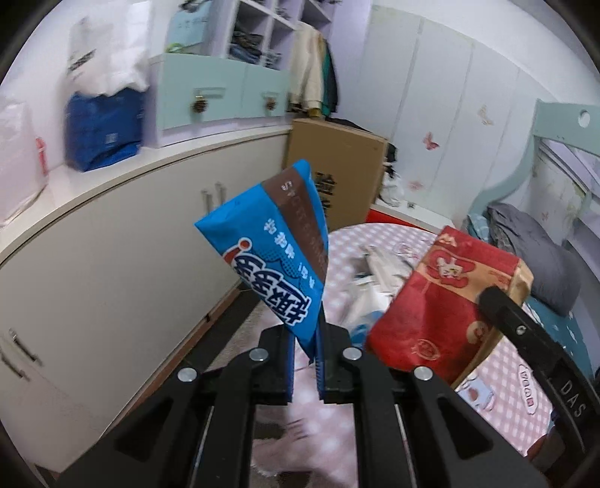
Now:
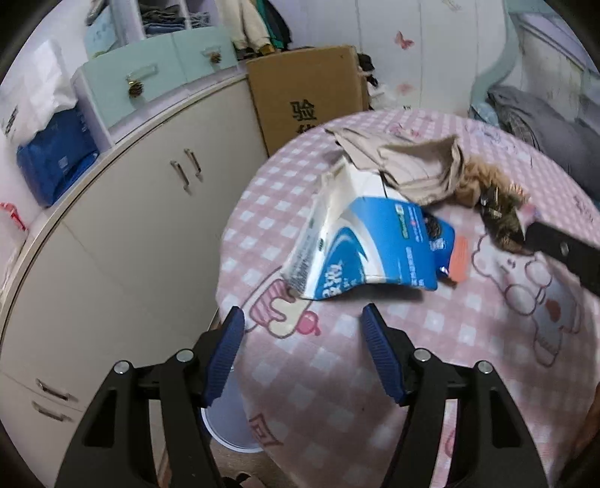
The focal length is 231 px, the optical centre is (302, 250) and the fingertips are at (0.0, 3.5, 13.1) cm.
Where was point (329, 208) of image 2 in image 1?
[357, 310]
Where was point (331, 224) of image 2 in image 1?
[354, 319]
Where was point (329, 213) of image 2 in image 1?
[352, 311]
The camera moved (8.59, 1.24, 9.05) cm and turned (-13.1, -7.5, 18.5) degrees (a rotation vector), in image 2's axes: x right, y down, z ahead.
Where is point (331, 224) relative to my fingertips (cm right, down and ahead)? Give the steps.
In image 1: (354, 319)
Lens distortion: too large to triangulate
Depth ≈ 14.4 cm
Right of the camera = (x − centre x) × depth / focal length = (331 − 302) × 14.4 / 231 = 1.8 cm
Down from the camera = (y − centre y) × depth / focal length = (224 − 250) × 14.4 / 231 = -1.6 cm
From the fingertips = (right, down, depth) − fingertips = (1.8, -1.6, 14.4) − (0.0, 3.5, 13.1) = (1.8, -5.1, 1.3) cm
Would the fingertips close on that exact spot? no
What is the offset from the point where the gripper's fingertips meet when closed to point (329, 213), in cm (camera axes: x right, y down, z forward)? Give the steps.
In image 1: (352, 311)
Lens distortion: too large to triangulate
Depth ≈ 15.0 cm
Right of the camera = (x − centre x) × depth / focal length = (329 − 302) × 15.0 / 231 = 1.8 cm
Down from the camera = (y − centre y) × depth / focal length = (213 − 250) × 15.0 / 231 = -2.4 cm
From the fingertips = (right, down, depth) − fingertips = (1.8, -2.4, 15.0) − (0.0, 3.5, 13.1) = (1.8, -5.9, 1.9) cm
Would the fingertips close on that exact spot? no
